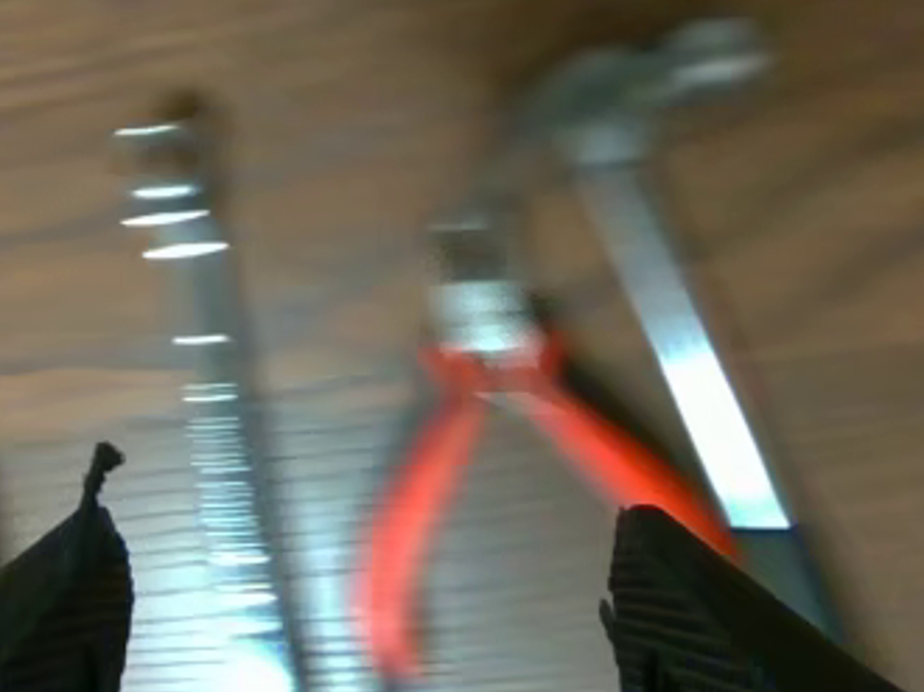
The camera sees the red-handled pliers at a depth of 19.9 centimeters.
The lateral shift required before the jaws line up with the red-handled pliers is 2.8 centimeters right.
